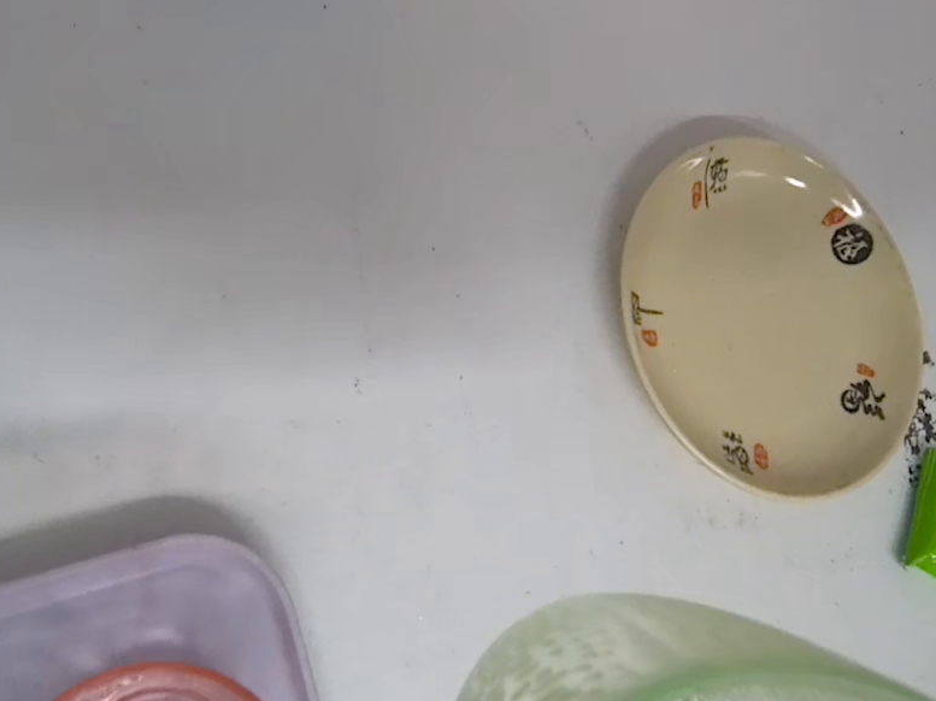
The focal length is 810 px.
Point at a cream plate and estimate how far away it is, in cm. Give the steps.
Pixel: (769, 314)
Edges: (715, 139), (825, 494)
Span in pixels = sqrt((825 - 715)**2 + (494 - 139)**2) = 372 px
Physical span ~ 15.0 cm
Depth = focal length * physical span / span in pixels = 810 * 15.0 / 372 = 32.7 cm
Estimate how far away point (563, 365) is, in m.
0.332
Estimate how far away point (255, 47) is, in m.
0.318
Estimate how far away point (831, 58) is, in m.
0.407
